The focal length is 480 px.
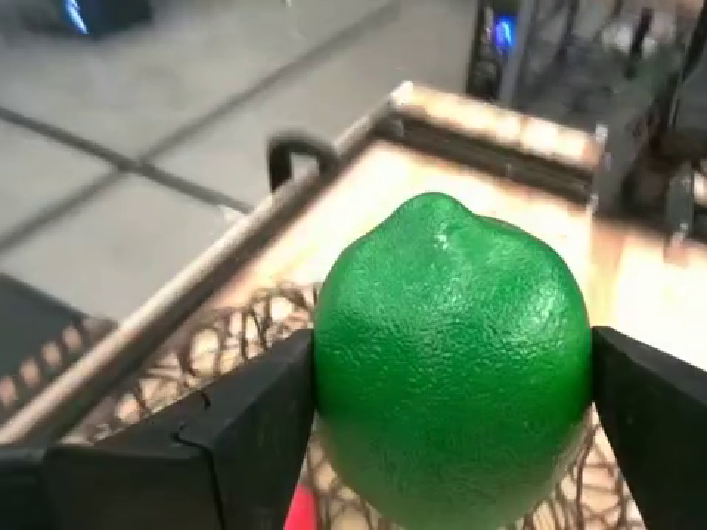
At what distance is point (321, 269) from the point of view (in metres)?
0.507

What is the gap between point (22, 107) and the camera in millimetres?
2481

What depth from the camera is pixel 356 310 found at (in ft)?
0.310

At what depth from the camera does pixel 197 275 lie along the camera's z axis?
1.566 ft

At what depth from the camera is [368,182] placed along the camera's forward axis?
2.032 ft

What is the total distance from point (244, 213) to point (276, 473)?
1880mm

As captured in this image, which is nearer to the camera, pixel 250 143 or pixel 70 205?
pixel 70 205

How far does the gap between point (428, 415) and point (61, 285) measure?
5.974ft

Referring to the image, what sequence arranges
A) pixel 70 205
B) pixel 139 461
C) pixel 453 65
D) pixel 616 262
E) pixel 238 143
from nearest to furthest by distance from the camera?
1. pixel 139 461
2. pixel 616 262
3. pixel 70 205
4. pixel 238 143
5. pixel 453 65

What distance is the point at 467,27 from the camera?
11.112 ft

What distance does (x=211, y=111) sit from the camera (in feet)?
8.161

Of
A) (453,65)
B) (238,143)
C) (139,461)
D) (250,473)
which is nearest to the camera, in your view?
(139,461)

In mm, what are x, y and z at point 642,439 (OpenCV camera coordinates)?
(51, 31, 78)

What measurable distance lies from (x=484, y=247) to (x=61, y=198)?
2214 mm

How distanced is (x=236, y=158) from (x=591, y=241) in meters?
1.875

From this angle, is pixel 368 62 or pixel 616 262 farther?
pixel 368 62

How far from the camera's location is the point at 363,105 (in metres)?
2.545

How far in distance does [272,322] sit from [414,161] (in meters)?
0.326

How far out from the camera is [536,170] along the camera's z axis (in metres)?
0.621

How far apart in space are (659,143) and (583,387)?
1.749ft

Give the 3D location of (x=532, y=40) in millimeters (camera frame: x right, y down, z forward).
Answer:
(712, -896, 1837)

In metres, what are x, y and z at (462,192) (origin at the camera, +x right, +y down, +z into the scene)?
(0.142, -0.093, 0.607)
